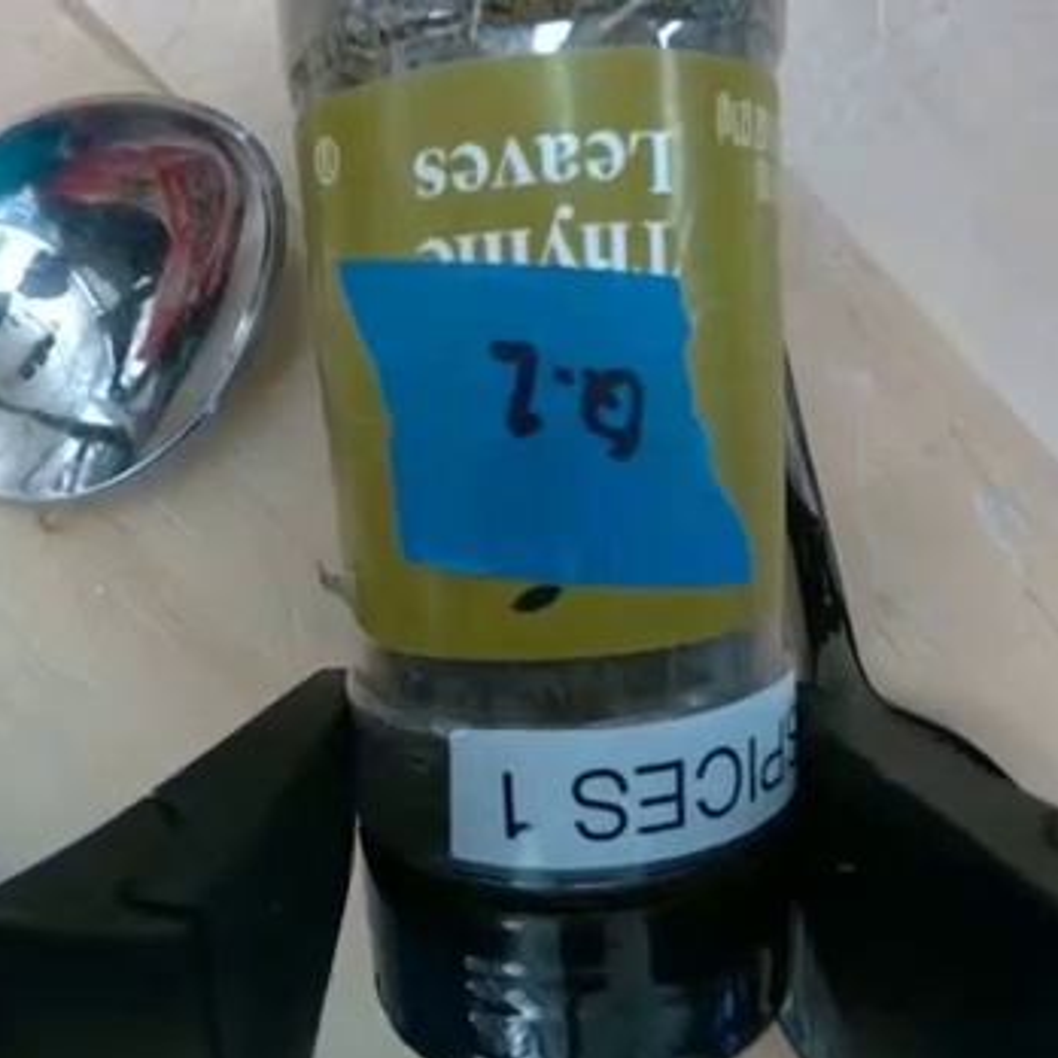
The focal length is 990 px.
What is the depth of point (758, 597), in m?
0.085
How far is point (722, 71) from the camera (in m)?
0.075
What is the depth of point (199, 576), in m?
0.125
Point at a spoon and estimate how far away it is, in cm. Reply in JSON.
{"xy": [89, 244], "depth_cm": 9.7}
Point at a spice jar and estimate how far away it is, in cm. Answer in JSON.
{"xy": [533, 138], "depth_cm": 7.1}
